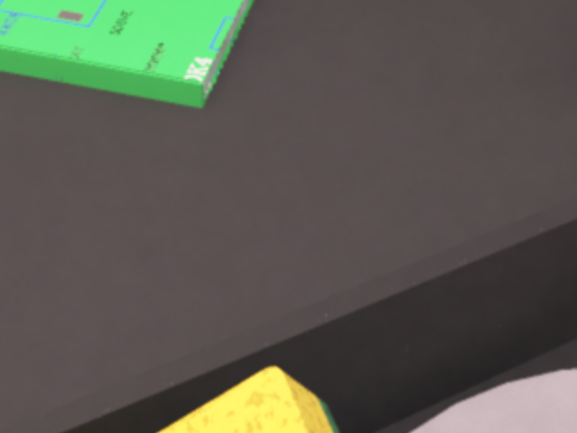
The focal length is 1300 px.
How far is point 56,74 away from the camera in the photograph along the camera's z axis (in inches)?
24.33

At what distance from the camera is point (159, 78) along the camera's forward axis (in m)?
0.604

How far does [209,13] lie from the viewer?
64.2 cm

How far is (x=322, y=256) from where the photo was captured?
1.777 ft

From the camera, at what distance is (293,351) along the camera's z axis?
1.358ft

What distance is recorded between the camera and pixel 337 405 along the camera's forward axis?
17.62 inches

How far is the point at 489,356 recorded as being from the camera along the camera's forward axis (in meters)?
0.482
